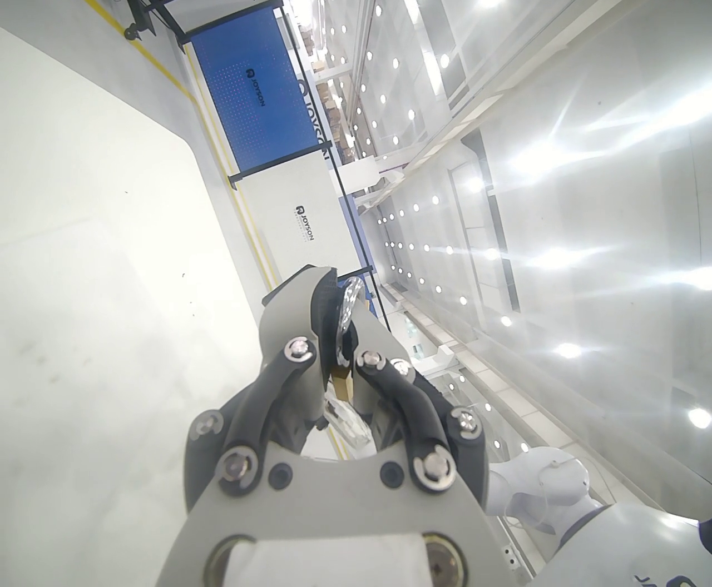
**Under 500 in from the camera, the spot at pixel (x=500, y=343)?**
Yes.

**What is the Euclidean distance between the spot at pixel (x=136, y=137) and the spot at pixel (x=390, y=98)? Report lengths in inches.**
~272.2 in

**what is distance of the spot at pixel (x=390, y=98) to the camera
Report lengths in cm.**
I'd estimate 578.1 cm.

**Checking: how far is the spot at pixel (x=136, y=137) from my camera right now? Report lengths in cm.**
I'd say 38.0 cm.

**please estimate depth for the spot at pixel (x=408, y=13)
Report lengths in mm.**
I'd estimate 4288 mm.

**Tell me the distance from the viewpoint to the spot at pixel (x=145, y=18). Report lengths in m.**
Close to 1.600 m.

